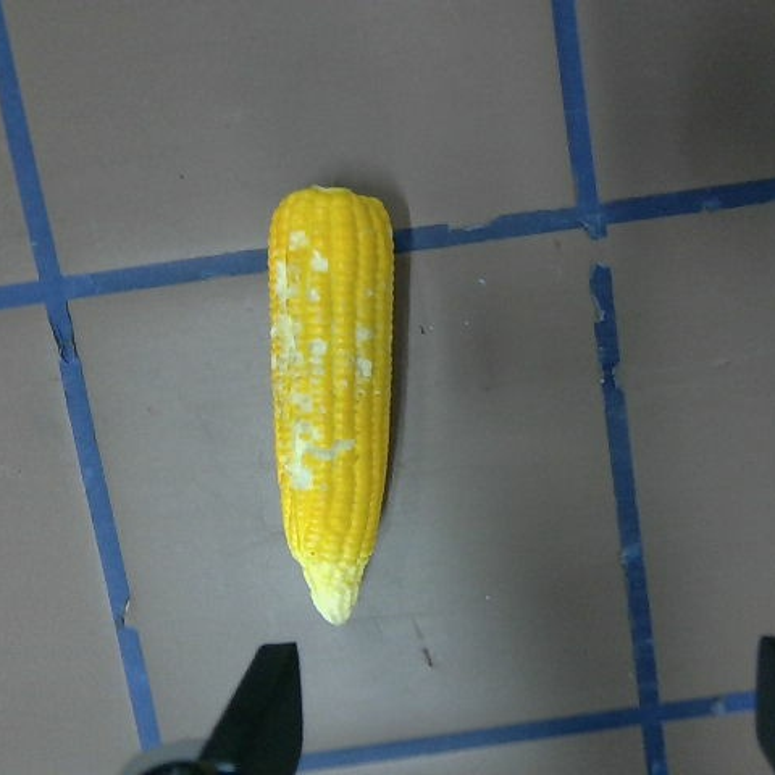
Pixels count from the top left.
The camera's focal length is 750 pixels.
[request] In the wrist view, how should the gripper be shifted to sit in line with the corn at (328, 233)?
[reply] The move is 64 mm left and 102 mm up.
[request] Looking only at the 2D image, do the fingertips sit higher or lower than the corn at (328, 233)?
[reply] The fingertips are lower in the 2D image.
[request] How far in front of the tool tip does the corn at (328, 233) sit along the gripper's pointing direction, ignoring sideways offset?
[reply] Close to 131 mm.
